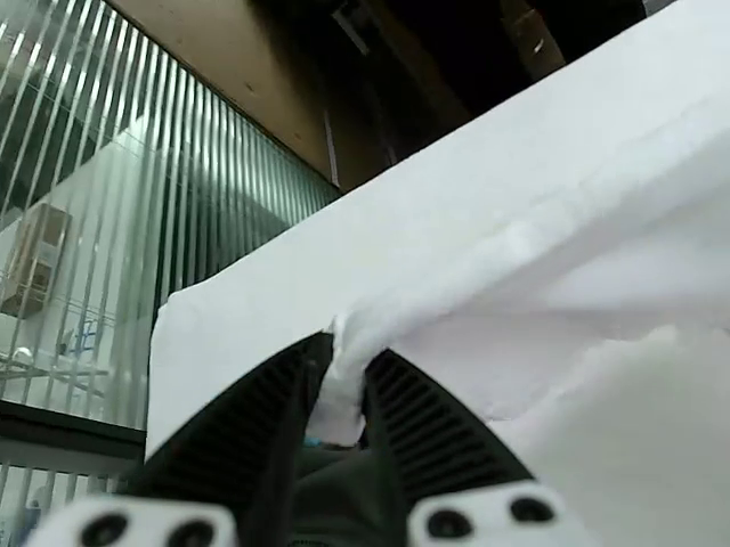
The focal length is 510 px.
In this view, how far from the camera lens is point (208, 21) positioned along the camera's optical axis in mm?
1310

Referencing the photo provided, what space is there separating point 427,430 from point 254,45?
1.551 metres

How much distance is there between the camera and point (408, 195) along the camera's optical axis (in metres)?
0.542

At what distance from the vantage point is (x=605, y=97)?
457 mm

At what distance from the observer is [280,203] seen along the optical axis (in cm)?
121.0

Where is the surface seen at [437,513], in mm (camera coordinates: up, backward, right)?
(-35, -75, 11)

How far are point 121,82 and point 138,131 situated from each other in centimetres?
11.3

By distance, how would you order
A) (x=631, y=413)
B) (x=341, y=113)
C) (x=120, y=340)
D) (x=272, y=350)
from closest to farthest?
(x=631, y=413) < (x=272, y=350) < (x=120, y=340) < (x=341, y=113)

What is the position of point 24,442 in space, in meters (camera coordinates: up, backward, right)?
(-0.180, -0.546, -0.360)

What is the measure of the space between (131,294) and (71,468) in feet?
0.910

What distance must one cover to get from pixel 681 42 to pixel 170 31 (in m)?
1.069

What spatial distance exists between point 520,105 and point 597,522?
0.370 metres

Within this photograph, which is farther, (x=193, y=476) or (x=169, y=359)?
(x=169, y=359)

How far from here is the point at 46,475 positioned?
576 mm

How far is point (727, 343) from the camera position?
0.329 metres

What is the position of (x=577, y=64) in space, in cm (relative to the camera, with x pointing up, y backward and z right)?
(19.7, -48.9, 20.1)

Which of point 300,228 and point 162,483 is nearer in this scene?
point 162,483

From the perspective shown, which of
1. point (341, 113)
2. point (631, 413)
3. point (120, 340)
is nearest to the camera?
point (631, 413)

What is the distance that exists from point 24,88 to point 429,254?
0.736 metres

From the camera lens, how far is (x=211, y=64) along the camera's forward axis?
4.013 ft

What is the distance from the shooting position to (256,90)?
1.330m

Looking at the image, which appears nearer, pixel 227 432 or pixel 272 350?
pixel 227 432

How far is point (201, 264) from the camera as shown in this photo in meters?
0.933
